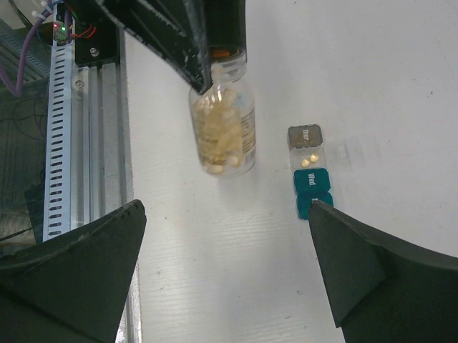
- Does the teal-blue box at x=309, y=180 appear on the left or right relative to the tool tip?
1) right
2) left
- 1
- Compute the distance along the gripper's forward axis from the finger tips to the teal-blue box at x=309, y=180.
1) 0.05 metres
2) 0.08 metres
3) 0.12 metres
4) 0.17 metres
- 3
